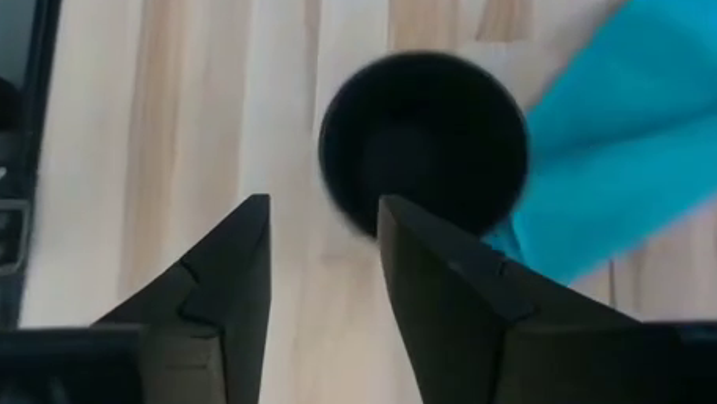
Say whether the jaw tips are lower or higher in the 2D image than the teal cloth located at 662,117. Lower
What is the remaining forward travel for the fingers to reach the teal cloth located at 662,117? 0.173 m
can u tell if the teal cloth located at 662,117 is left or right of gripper Right
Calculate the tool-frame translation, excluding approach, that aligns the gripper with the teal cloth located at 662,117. 0.198 m to the right, 0.037 m down
